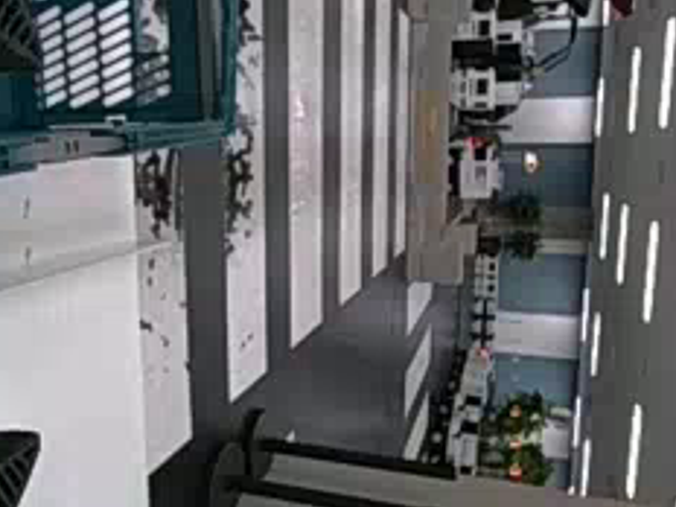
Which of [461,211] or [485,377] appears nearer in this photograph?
[461,211]

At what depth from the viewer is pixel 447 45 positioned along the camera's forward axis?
7.523 m

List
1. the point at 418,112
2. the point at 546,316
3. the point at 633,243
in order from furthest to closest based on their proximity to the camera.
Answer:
1. the point at 546,316
2. the point at 633,243
3. the point at 418,112

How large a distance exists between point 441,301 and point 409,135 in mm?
4063

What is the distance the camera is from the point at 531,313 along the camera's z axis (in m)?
14.289

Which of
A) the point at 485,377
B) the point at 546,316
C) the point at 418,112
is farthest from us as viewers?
the point at 546,316

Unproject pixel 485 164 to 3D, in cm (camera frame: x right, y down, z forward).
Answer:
(206.7, -127.2, 924.0)

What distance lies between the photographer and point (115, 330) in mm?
545

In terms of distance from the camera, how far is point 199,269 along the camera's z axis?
2282 millimetres

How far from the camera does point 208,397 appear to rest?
2409mm

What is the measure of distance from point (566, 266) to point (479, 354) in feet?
8.750

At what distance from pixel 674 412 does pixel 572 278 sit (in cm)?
759.5

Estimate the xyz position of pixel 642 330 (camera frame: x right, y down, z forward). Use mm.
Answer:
(3836, 980, 8403)

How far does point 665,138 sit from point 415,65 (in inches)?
130.02

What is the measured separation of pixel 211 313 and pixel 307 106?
142.4 cm

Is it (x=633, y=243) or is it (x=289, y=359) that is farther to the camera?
(x=633, y=243)

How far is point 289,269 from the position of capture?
320.7 cm

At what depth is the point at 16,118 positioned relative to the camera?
41.7 cm

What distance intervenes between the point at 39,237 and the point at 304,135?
9.677ft

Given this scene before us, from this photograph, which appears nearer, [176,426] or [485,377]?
[176,426]

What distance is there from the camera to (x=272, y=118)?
9.421 feet

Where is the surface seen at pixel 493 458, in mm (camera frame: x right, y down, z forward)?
(2502, 3343, 10554)

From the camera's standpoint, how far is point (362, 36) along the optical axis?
4.402 m
